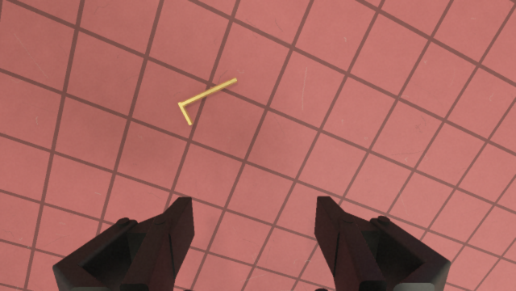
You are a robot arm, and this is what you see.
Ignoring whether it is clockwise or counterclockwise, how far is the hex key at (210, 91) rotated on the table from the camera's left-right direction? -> 24 degrees.
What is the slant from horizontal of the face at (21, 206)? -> 0 degrees.
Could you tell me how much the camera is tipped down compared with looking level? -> 75 degrees.
